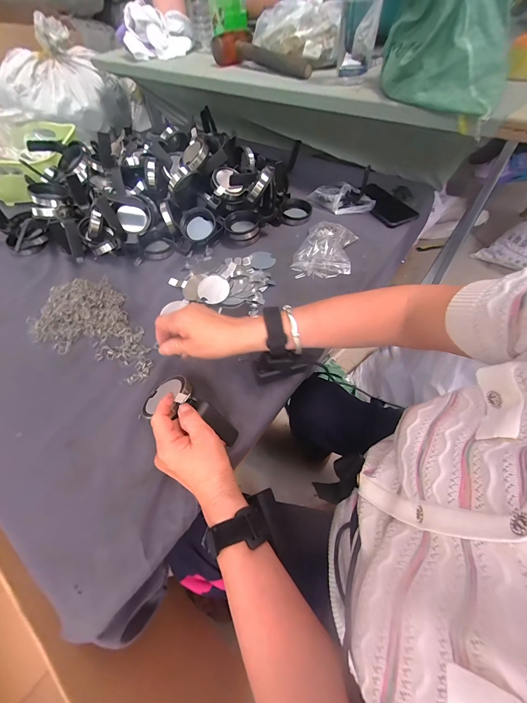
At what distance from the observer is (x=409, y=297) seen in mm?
325

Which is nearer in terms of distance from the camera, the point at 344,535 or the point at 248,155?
the point at 344,535

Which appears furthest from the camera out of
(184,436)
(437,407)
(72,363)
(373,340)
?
(72,363)

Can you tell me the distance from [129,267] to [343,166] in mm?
618

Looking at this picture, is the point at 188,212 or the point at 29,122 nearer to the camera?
the point at 188,212

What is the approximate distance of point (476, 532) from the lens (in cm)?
17.3

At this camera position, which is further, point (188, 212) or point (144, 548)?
point (188, 212)

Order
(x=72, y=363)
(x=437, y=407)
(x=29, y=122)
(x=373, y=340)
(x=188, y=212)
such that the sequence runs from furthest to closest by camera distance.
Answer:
(x=29, y=122) → (x=188, y=212) → (x=72, y=363) → (x=373, y=340) → (x=437, y=407)

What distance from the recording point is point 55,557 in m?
0.311

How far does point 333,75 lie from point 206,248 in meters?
0.464

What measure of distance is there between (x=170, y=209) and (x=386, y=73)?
464mm

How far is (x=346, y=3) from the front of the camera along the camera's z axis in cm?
51.5

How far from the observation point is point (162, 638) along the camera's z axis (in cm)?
43.6

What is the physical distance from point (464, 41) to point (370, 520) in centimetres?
69.1

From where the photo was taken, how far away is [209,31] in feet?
2.540

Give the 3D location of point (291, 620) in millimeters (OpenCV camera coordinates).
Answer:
(23, 223, 237)

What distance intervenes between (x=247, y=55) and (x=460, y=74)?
1.618 feet

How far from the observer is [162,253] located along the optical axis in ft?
1.964

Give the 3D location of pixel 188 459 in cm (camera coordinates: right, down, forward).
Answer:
(-7.9, 11.3, 30.0)

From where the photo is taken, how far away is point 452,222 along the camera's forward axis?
1.333 m

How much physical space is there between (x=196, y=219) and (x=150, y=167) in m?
0.133

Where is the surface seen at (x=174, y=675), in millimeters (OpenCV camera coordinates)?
(-128, 463, 409)
